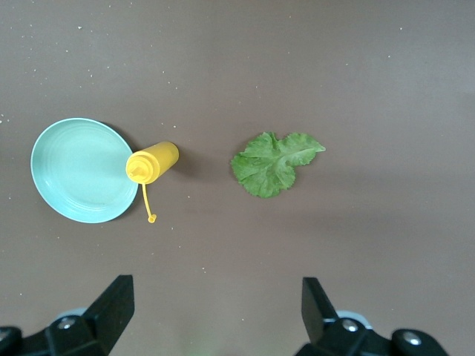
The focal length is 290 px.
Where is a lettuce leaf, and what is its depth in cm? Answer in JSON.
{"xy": [263, 168], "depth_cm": 53.4}
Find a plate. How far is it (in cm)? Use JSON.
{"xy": [79, 156], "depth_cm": 53.5}
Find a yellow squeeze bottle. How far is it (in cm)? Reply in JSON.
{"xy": [151, 162], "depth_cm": 39.2}
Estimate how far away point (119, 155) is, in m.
0.53
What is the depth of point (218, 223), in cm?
57.2
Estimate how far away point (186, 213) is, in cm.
56.8
